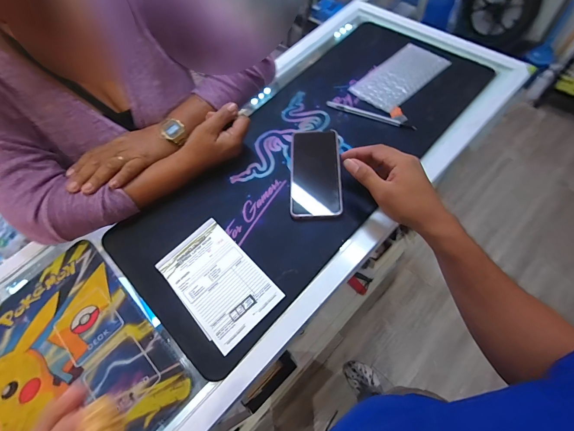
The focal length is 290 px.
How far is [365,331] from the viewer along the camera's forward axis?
4.308ft

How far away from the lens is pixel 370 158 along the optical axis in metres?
0.39

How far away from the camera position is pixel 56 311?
42.2cm

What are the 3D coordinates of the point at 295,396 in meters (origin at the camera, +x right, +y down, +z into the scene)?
(0.037, 0.756, 1.231)

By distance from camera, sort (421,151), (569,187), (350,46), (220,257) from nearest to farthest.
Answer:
(220,257), (421,151), (350,46), (569,187)

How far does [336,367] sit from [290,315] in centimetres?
104.2

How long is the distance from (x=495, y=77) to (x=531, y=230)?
0.99 m

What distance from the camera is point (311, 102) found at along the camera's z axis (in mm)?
543

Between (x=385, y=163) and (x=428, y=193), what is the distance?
6.4cm

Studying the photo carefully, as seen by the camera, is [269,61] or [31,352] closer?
[31,352]

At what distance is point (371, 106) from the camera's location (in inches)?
20.28

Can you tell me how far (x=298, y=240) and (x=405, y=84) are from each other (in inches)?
13.31

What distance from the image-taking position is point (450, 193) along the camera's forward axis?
1.53m

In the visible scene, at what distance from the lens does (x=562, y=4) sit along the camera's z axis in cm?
145.2

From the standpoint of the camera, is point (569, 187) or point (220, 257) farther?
point (569, 187)

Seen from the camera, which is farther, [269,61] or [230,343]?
[269,61]

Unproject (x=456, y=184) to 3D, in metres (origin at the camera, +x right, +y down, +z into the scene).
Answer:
(0.852, -0.158, 1.483)

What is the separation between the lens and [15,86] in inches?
15.48

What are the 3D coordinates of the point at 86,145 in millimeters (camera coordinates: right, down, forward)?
(-312, -108, 458)

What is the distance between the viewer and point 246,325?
14.94 inches

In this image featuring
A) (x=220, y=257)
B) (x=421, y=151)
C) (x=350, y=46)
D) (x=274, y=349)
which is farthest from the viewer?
(x=350, y=46)

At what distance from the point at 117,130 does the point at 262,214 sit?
10.71 inches

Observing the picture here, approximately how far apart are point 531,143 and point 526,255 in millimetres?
667
